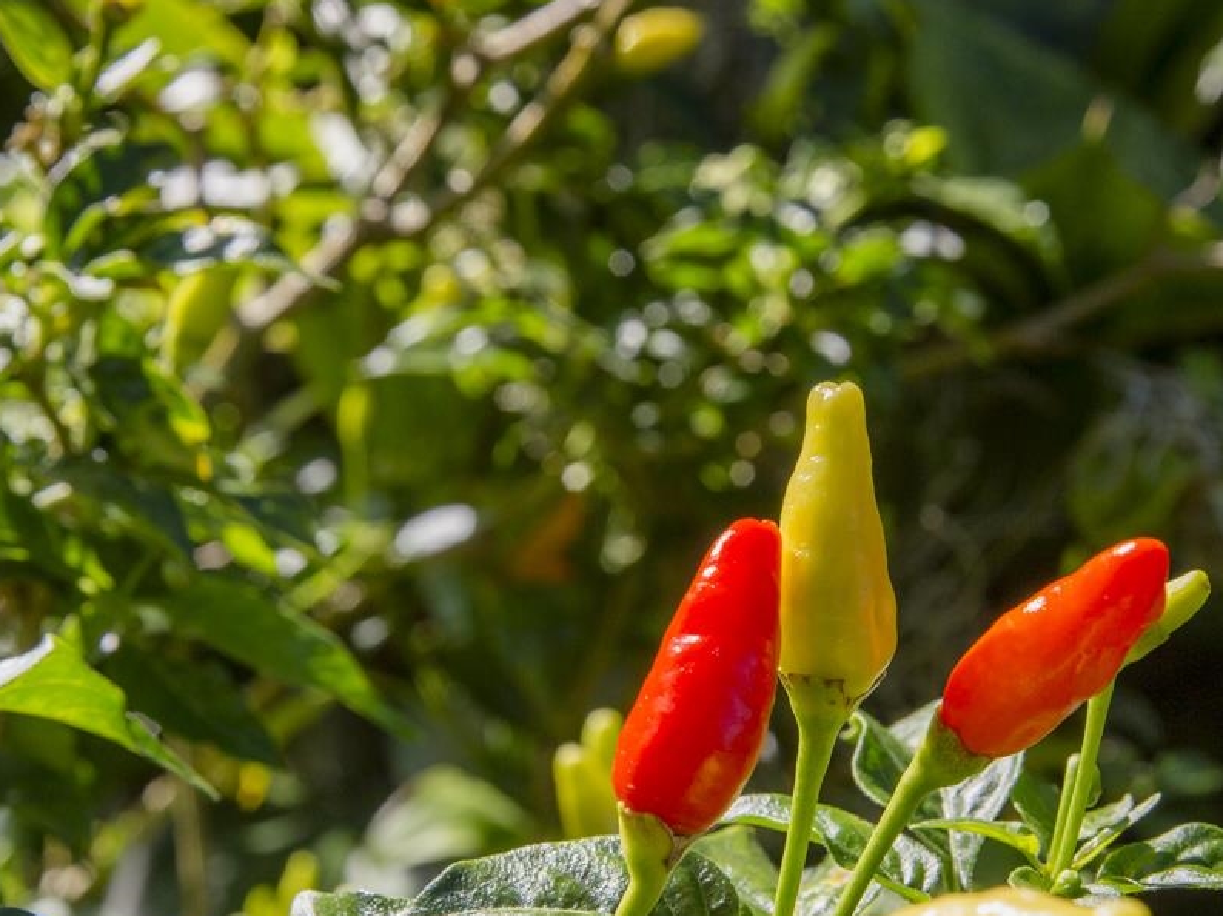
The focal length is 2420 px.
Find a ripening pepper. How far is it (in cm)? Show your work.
Position in the image: (834, 554)
Opposite edges: (830, 382), (838, 698)
Span in pixels = sqrt((838 - 830)**2 + (698 - 382)**2) = 316 px
Real span ~ 2.9 cm
Depth = focal length * real span / span in pixels = 2420 * 2.9 / 316 = 22.2 cm
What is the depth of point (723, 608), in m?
0.222
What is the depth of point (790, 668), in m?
0.224
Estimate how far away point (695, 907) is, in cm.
23.8
